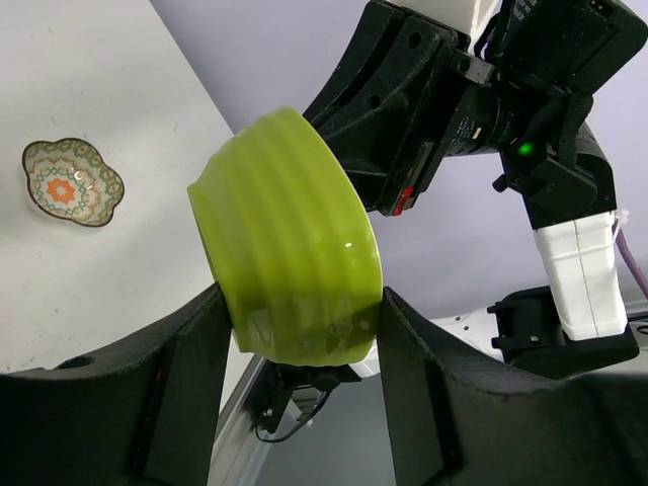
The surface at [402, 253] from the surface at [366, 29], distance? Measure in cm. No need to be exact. 64cm
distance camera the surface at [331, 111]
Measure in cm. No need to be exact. 21cm
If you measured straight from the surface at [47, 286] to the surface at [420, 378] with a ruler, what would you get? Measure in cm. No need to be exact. 43cm
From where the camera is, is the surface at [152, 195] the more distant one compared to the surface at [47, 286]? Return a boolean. True
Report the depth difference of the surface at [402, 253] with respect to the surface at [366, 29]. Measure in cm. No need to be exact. 61cm
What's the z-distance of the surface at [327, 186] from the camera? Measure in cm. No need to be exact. 13cm
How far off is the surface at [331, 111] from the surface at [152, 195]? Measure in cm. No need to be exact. 40cm
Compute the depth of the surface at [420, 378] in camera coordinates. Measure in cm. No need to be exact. 8cm
